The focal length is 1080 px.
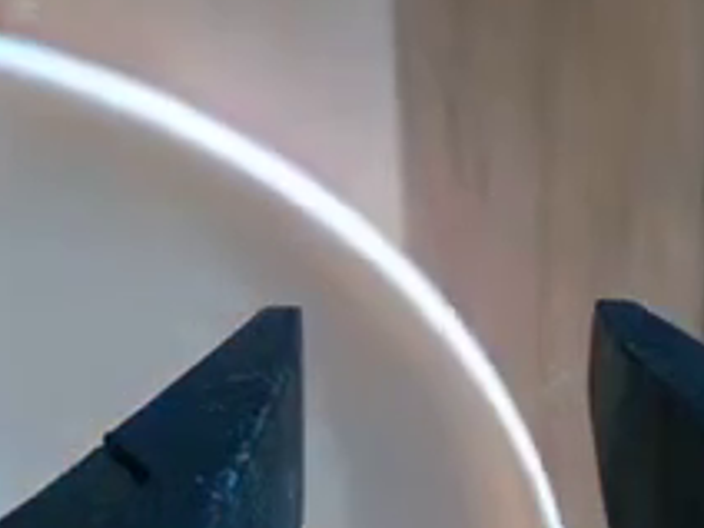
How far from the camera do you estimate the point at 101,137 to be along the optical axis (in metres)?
0.135

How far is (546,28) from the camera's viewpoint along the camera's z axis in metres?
0.134

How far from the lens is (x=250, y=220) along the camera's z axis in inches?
5.50

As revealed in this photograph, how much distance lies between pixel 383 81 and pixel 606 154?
0.031m

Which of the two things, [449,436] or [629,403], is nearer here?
[629,403]

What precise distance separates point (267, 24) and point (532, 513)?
0.076 meters

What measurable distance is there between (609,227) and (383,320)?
0.110 feet

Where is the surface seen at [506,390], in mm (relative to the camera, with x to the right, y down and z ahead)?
(23, 18, 161)

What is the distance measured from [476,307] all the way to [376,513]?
0.035m

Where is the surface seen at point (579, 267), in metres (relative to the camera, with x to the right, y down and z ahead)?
(0.032, 0.000, 0.151)

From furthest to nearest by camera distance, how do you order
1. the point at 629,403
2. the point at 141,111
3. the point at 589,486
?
1. the point at 589,486
2. the point at 141,111
3. the point at 629,403

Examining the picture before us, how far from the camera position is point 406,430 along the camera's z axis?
0.153 meters

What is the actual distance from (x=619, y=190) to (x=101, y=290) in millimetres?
72

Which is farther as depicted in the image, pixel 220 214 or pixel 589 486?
pixel 589 486

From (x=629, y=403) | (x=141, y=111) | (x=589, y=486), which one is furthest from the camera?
(x=589, y=486)

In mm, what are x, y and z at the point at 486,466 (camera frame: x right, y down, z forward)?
(19, 28, 152)

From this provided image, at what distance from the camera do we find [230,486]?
0.227ft

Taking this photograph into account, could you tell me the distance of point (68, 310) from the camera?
15.3 cm

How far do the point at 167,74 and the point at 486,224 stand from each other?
47 millimetres

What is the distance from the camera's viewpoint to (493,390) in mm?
146

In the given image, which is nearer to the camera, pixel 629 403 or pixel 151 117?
pixel 629 403

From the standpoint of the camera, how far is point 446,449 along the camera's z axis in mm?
153

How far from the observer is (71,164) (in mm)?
138
